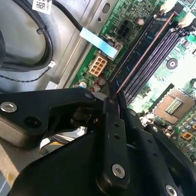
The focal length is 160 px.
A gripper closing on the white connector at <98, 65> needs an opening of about 12 mm.
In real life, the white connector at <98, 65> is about 20 mm long.
